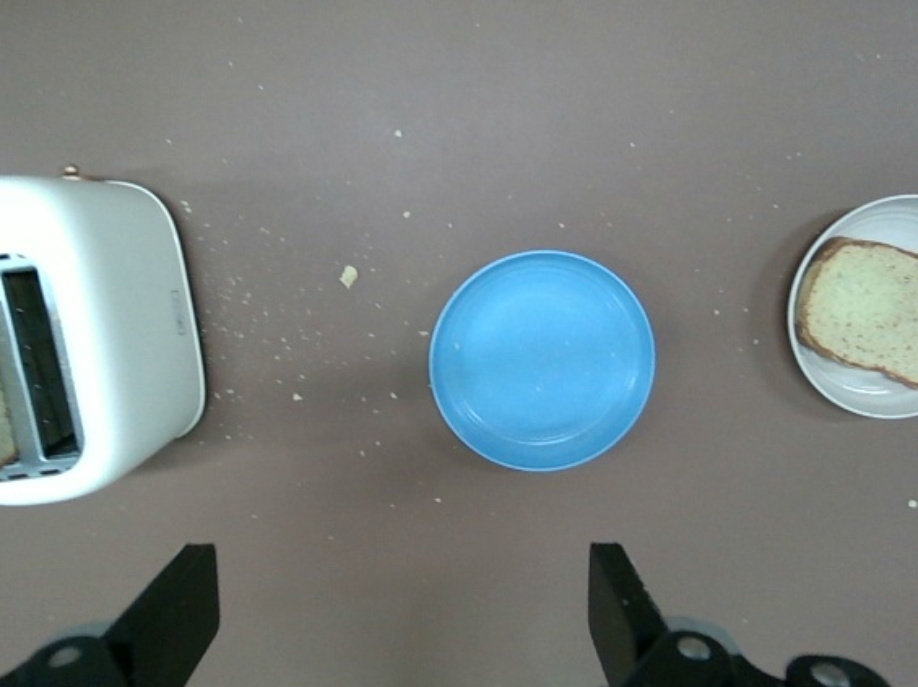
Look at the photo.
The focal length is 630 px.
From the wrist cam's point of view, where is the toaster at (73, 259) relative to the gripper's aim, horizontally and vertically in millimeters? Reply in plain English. Correction is 231 millimeters left and 80 millimeters up.
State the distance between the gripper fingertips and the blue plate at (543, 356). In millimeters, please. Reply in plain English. Distance is 420 millimeters.
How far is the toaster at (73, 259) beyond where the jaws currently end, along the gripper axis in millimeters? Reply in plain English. Close to 248 millimeters.
